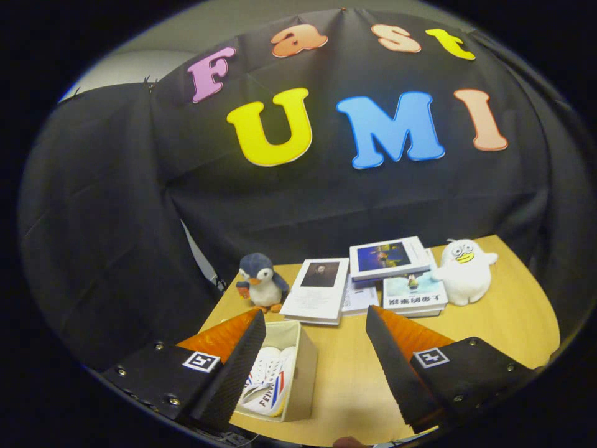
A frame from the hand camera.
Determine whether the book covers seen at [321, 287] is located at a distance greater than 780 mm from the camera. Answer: No
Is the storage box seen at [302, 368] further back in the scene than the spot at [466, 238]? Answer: No
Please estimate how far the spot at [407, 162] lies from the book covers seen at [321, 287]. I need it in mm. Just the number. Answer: 591
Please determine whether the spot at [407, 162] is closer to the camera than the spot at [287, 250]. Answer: Yes
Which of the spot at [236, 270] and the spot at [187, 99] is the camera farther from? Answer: spot at [236, 270]
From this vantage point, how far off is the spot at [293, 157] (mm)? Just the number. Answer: 754
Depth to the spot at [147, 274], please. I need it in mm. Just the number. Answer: 731
